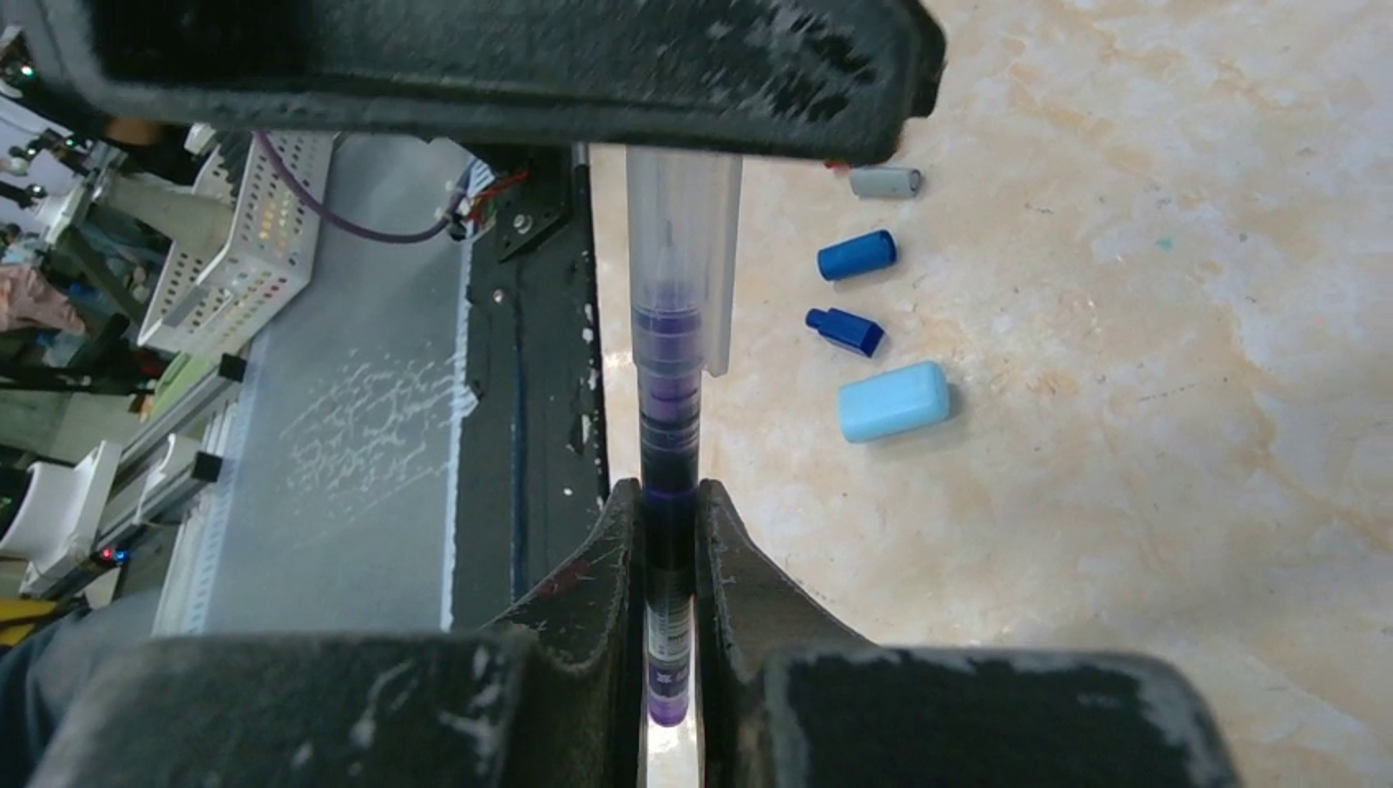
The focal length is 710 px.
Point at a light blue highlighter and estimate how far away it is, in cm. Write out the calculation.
Position in the image: (892, 403)
Edge pixels: (839, 417), (947, 387)
Size in pixels = sqrt((947 - 839)^2 + (417 - 387)^2) = 112 px
Actual size ≈ 4.1 cm
Depth = focal length * actual size / size in pixels = 710 * 4.1 / 112 = 26.0 cm
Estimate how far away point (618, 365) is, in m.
0.395
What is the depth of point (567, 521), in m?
0.373
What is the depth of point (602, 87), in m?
0.064
